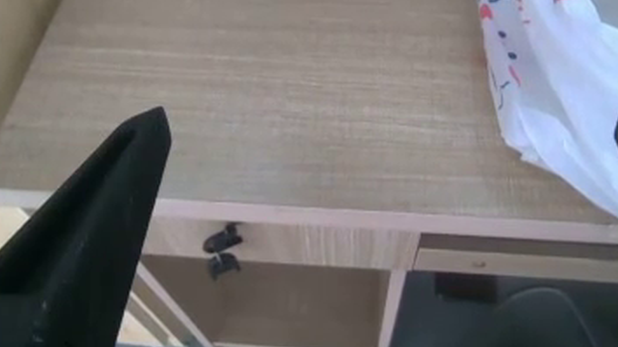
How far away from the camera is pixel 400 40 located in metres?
0.446

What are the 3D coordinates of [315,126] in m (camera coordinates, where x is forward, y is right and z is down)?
(0.407, 0.004, -0.033)

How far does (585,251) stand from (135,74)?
0.366 meters

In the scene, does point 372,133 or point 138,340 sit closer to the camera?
point 372,133

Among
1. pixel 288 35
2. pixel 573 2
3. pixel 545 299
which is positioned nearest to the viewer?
pixel 573 2

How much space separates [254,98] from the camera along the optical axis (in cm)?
42.2

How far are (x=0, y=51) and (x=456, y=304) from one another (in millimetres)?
820

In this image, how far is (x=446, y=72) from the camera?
0.429 meters

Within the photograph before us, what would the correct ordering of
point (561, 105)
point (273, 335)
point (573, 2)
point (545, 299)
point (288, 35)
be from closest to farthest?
point (573, 2) < point (561, 105) < point (288, 35) < point (273, 335) < point (545, 299)

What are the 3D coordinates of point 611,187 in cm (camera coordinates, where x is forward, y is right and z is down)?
(32.9, 17.4, 0.8)

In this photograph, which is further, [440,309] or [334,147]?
[440,309]

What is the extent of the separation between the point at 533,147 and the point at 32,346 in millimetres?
337

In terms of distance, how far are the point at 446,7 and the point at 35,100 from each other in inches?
12.68

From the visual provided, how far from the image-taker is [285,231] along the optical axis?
44.4 centimetres

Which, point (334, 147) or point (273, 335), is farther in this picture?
point (273, 335)

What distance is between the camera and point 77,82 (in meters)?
0.436

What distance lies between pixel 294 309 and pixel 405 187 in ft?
1.903

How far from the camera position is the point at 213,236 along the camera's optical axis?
419 mm

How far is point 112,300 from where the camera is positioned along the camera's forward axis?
10.0cm

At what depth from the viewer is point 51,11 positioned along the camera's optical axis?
50.0 cm

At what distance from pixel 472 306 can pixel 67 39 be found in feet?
2.642

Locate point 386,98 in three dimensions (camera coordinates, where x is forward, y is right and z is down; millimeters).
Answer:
(418, 55, -54)

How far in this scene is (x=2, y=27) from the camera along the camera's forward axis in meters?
0.446
